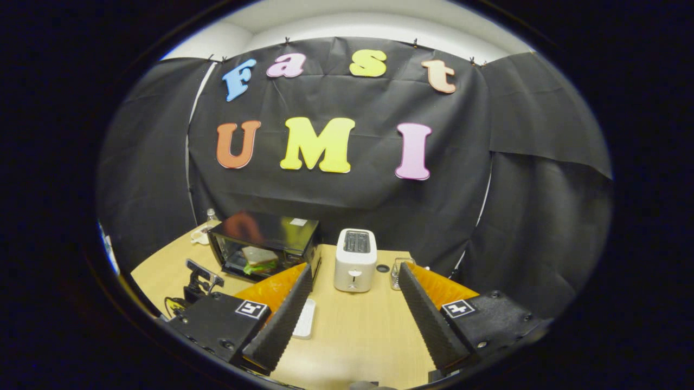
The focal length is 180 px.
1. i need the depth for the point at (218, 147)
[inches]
The camera is 30.8 in from the point at (218, 147).
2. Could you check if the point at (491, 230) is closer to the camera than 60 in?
yes
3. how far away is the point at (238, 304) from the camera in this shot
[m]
Depth: 0.062 m.
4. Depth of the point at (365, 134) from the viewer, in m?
Maybe 0.749 m.
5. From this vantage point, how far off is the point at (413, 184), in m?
The camera is 0.770 m from the point at (413, 184).
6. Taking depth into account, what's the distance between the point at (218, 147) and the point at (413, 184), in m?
approx 1.113 m
